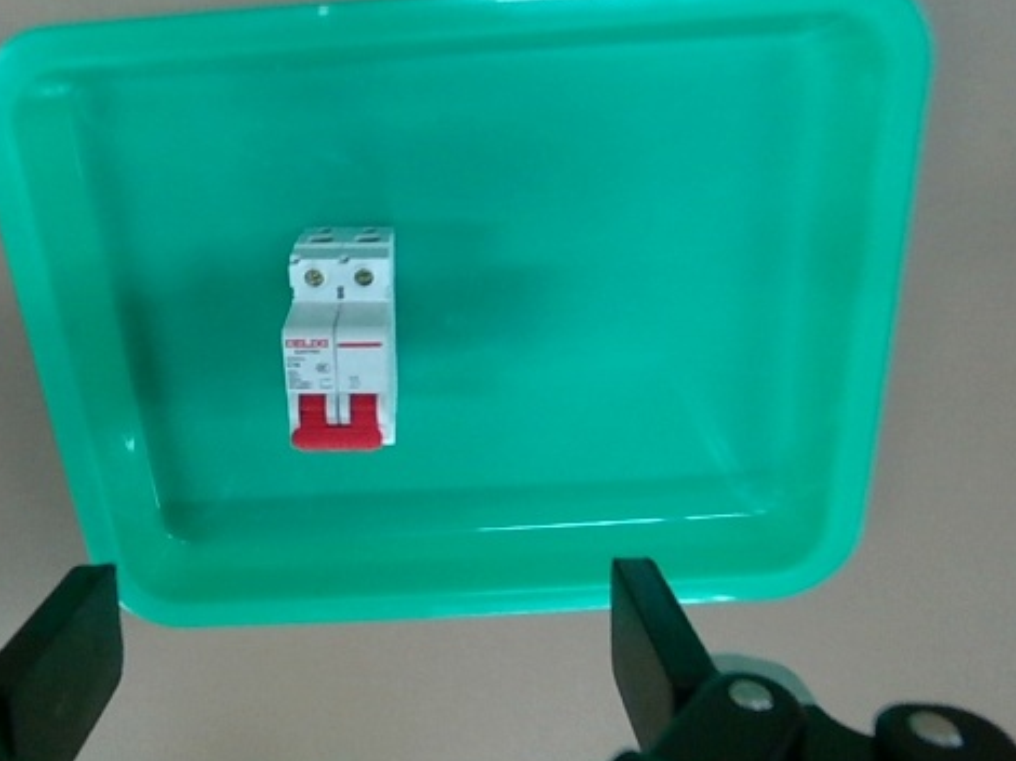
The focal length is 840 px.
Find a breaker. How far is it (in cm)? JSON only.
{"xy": [340, 323], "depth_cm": 28.8}
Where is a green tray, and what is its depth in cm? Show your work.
Pixel: (643, 182)
Edges: (29, 333), (899, 275)
Apparent size = √((899 - 29)² + (333 - 275)²) = 872 px
True size ≈ 33.4 cm
Depth = focal length · true size / apparent size = 840 · 33.4 / 872 = 32.2 cm
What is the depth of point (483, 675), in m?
0.422
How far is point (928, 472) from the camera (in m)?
0.374
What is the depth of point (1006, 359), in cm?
35.2
